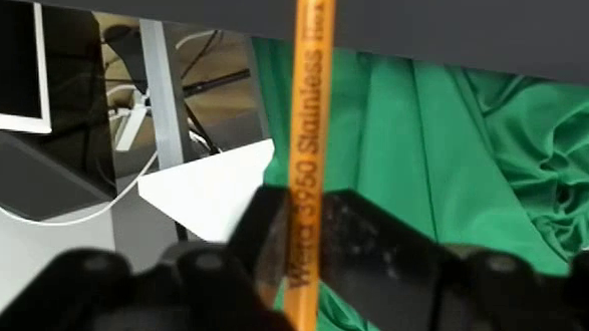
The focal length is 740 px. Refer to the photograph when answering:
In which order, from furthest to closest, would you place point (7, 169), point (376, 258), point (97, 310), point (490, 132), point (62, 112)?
point (62, 112) → point (7, 169) → point (490, 132) → point (376, 258) → point (97, 310)

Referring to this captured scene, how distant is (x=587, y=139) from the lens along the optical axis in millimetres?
769

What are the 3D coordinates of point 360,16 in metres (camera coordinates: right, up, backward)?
(0.047, 0.111, -0.561)

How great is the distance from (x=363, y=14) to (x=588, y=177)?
34.6cm

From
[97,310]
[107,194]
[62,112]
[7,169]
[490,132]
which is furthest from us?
[62,112]

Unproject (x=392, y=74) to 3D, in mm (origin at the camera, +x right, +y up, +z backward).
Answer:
(93, 90, -745)

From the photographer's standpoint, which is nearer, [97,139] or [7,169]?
[7,169]

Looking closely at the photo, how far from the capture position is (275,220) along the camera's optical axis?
153 mm

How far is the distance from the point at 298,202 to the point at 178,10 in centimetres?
36.2

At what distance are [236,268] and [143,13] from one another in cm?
40.4

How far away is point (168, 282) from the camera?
0.12m

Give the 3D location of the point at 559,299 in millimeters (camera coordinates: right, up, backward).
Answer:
(41, -21, -124)

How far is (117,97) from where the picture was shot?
2.19 meters

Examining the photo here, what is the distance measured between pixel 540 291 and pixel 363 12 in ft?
1.50

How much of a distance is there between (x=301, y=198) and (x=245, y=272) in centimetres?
4.8

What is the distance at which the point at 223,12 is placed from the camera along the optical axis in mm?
518

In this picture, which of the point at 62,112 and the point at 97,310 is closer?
the point at 97,310

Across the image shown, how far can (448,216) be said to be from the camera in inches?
29.77

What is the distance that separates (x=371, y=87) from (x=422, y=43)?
0.13m

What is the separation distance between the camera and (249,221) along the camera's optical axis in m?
0.15

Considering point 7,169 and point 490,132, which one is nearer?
point 490,132

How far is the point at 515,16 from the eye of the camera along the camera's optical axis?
2.004 feet

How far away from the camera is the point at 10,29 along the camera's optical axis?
1201mm
